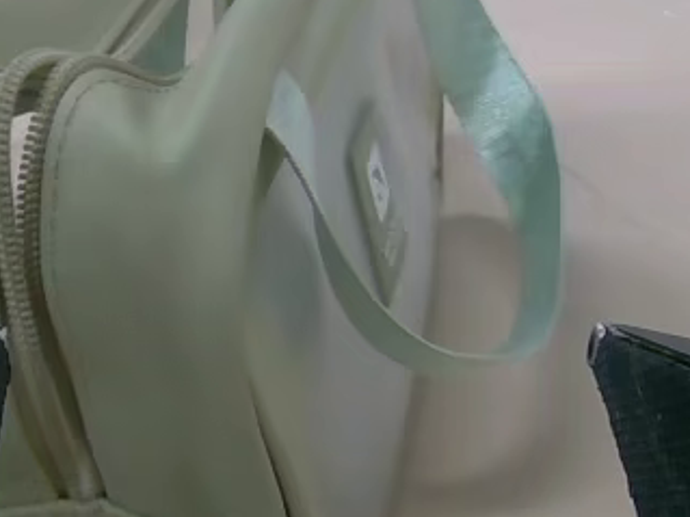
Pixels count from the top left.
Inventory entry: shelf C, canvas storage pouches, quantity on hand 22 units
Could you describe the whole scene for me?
A pale green bag with a zipper along its left side fills much of the view, and a looped strap hangs down its front near a small raised patch. Behind it is a plain, pale surface with soft shadows. Dark gripper tips poke in at the left and right edges.
More than 6 cm between the camera and the point at (27, 312)?
Yes
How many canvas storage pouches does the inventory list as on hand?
22 units
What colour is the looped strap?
Light mint green
What's the camera's distance to point (226, 288), in centimetres? Reply in plain English.
Depth: 13.6 cm.
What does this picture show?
It shows a close-up of a pale bag with a zipper and a hanging strap, seen from between dark gripper tips.
Is point (593, 355) nearer the camera than point (31, 165) is?
Yes
